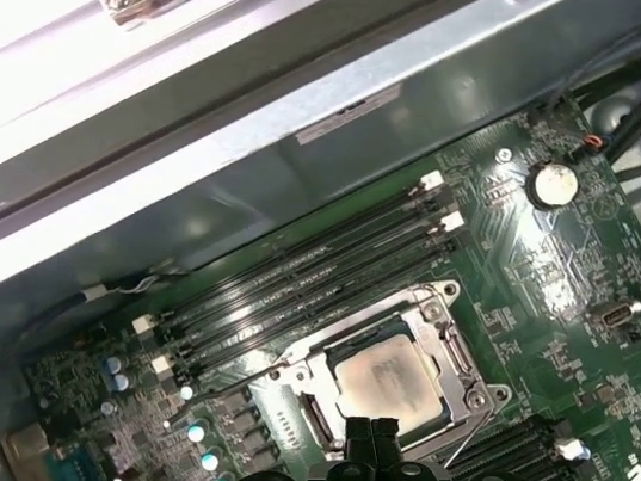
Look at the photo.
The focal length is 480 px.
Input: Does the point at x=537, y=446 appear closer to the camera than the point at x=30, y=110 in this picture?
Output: yes
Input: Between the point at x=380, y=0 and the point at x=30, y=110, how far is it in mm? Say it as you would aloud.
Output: two hundred sixty-one millimetres
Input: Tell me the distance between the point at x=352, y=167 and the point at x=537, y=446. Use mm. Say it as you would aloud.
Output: one hundred fifty-six millimetres
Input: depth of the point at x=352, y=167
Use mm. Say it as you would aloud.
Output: one hundred eighty-eight millimetres
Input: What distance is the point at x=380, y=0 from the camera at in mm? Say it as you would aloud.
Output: eighty-two millimetres
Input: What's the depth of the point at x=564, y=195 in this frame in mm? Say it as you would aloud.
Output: two hundred eighteen millimetres
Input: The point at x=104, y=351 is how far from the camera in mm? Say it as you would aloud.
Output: two hundred thirty-six millimetres
